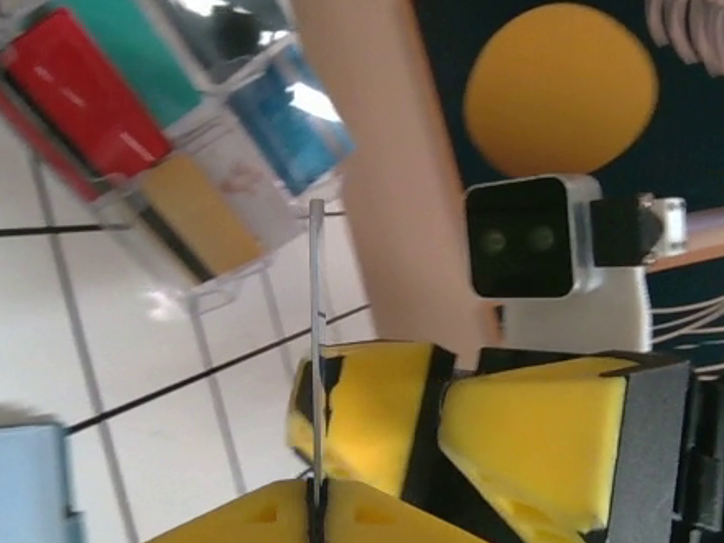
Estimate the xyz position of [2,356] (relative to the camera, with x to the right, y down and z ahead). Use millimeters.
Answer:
(-162, 38, 279)

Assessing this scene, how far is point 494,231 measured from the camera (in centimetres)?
23.8

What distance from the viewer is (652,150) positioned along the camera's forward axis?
0.66 m

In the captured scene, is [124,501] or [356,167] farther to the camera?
[356,167]

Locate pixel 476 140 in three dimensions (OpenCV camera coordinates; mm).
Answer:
(121, -139, 709)

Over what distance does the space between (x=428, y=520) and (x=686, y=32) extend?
0.68 m

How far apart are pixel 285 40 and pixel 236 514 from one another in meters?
0.34

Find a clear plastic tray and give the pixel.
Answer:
[214, 280]

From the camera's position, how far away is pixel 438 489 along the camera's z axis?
0.22 m

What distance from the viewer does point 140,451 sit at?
0.34m

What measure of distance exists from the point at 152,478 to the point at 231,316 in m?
0.14

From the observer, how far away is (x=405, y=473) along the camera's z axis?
0.684 feet

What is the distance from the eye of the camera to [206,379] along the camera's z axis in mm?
410

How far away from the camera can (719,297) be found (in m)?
0.64

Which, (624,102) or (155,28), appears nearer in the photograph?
(155,28)

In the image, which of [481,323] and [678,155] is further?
[481,323]

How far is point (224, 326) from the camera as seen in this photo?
441 mm

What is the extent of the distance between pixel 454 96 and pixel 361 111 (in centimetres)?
10.6
